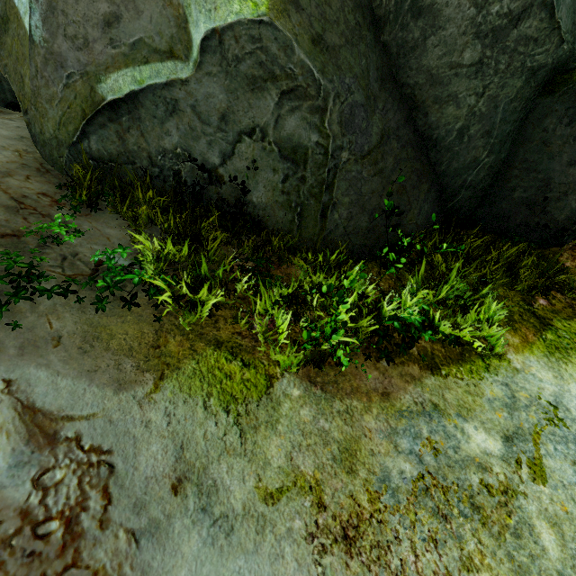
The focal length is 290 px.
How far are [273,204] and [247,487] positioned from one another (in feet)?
10.3

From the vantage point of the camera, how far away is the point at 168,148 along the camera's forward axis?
383 centimetres

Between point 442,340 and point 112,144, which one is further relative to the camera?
point 112,144

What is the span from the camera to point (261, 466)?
2146 mm

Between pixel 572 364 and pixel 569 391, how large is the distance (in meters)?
0.39

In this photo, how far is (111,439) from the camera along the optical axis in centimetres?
206

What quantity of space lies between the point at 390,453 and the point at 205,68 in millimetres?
4311

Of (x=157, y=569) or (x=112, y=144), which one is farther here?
(x=112, y=144)

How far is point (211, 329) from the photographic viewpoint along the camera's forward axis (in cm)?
279

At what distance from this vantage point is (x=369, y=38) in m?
3.66

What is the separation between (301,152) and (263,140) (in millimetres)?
513

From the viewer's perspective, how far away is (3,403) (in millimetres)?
2029

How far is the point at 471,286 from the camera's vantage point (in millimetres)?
3861

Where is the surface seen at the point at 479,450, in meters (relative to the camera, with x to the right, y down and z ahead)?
(1.62, 1.38, 2.44)

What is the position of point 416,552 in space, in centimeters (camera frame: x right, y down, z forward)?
(87, 180, 196)

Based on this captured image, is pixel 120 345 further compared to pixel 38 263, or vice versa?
pixel 38 263

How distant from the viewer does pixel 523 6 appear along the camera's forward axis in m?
3.21

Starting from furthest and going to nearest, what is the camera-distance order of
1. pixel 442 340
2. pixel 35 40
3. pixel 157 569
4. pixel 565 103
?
pixel 565 103
pixel 35 40
pixel 442 340
pixel 157 569

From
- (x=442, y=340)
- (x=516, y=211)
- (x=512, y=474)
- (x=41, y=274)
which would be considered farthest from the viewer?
(x=516, y=211)

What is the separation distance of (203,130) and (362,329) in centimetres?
311

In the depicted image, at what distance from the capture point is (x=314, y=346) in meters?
2.80

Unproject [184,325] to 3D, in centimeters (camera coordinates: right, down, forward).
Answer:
(-97, 35, 269)

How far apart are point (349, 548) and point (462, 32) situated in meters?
5.31
